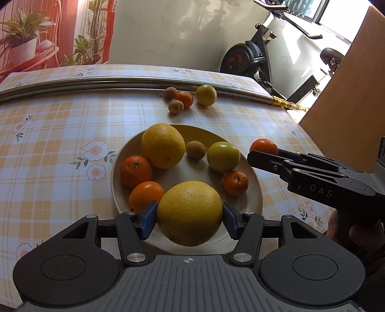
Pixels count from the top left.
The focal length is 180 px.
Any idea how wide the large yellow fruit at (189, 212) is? 4.6 cm
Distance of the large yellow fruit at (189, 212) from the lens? 11.4 cm
